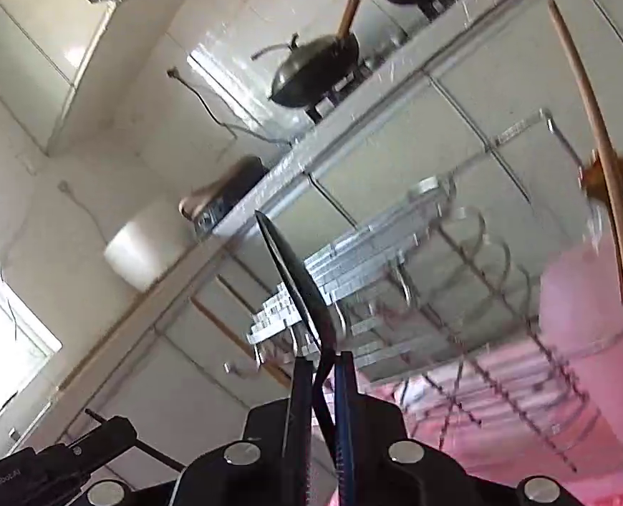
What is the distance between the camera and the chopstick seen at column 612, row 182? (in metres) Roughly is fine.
About 0.14 m.
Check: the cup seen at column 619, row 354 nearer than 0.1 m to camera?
No
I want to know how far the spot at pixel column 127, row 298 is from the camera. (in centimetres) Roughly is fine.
Roughly 160 cm.
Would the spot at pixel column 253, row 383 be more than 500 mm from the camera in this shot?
Yes
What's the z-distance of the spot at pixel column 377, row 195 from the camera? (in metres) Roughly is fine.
Estimated at 1.07 m.
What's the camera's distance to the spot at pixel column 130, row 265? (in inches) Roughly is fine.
I'd say 58 in.
